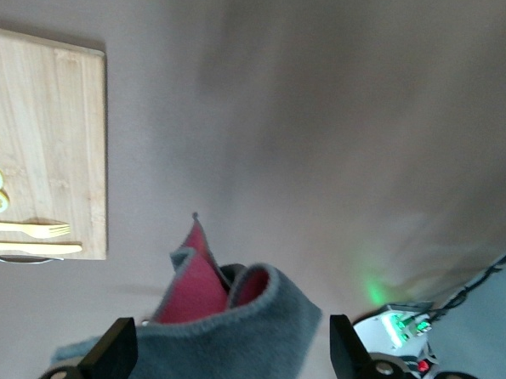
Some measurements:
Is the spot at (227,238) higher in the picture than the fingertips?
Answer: yes
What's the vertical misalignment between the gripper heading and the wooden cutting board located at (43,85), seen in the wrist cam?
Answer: up 6.1 in
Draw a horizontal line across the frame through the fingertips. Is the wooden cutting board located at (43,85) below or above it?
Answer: above
